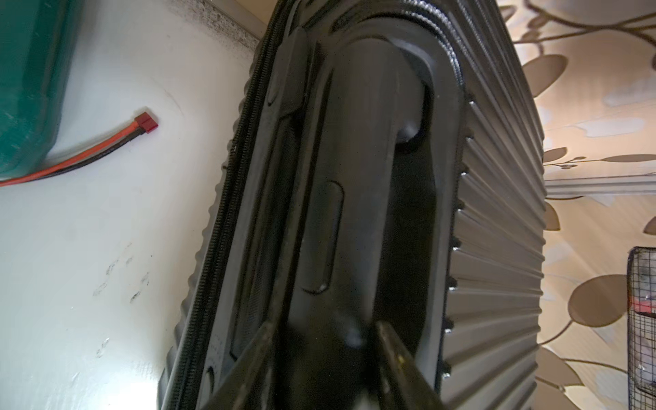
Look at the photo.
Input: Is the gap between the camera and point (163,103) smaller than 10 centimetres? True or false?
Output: False.
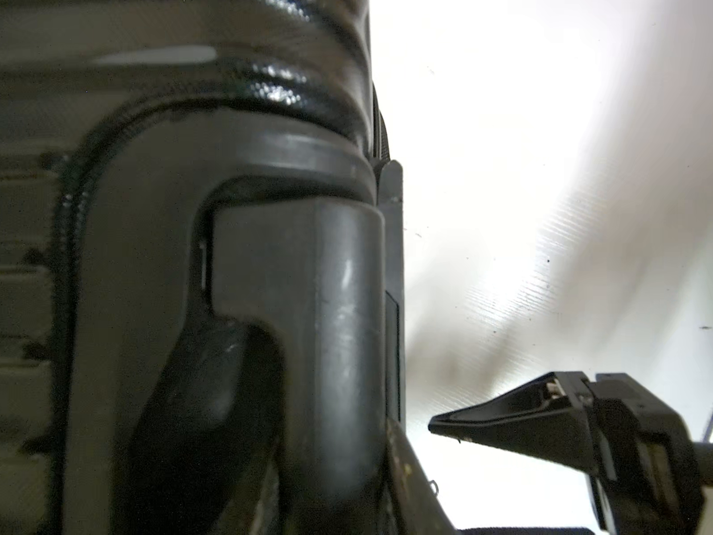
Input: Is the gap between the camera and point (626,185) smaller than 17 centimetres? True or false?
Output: False.
